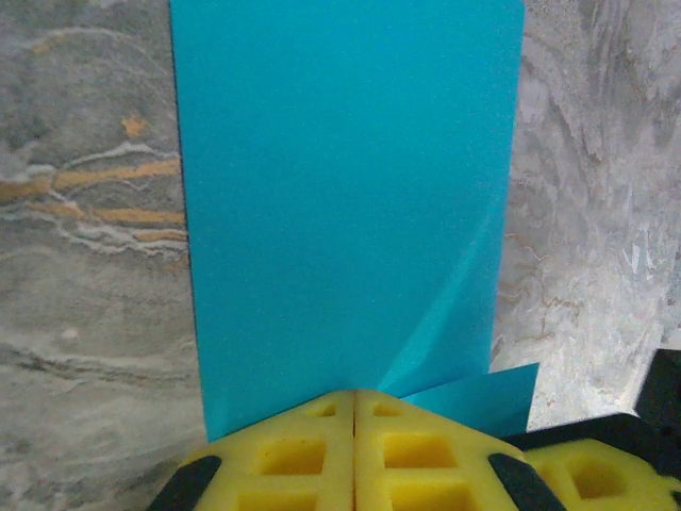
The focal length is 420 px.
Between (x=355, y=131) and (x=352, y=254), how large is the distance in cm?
2.4

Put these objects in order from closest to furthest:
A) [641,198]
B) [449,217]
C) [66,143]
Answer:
[66,143]
[449,217]
[641,198]

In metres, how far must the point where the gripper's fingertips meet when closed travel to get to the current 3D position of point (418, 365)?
0.026

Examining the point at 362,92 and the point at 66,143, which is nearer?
the point at 66,143

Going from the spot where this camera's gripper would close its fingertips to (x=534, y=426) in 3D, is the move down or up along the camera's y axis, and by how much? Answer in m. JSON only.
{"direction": "down", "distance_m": 0.047}

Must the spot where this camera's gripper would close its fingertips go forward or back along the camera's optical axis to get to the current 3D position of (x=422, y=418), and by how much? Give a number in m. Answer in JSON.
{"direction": "back", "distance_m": 0.018}

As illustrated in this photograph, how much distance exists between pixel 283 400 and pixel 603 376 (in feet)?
0.985

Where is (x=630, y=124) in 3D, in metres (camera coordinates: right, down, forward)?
(0.167, -0.078, 0.242)

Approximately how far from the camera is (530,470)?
0.191 ft

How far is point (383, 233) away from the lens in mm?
92

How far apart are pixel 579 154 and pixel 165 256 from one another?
7.36 inches

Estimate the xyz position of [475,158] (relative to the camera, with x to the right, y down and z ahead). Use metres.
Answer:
(0.036, -0.027, 0.117)

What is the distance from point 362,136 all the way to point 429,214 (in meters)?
0.030

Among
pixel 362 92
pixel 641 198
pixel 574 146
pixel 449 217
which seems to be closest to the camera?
pixel 362 92

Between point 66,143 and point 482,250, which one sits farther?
point 482,250

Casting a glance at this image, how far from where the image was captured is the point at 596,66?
7.31 inches

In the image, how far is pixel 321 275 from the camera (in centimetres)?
8.1

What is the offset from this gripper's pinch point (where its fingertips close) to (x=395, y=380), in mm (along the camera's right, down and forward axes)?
(11, -4, 11)

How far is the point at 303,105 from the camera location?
0.072 meters

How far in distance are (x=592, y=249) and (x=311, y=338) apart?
202mm

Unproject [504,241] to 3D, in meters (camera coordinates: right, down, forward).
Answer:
(0.055, -0.005, 0.144)

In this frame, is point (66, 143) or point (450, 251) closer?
point (66, 143)

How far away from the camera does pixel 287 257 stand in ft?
0.245

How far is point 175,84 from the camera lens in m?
0.059

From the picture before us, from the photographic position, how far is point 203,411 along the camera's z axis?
0.230 feet

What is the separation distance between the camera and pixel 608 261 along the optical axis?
0.835 ft

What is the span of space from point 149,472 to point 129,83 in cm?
5.8
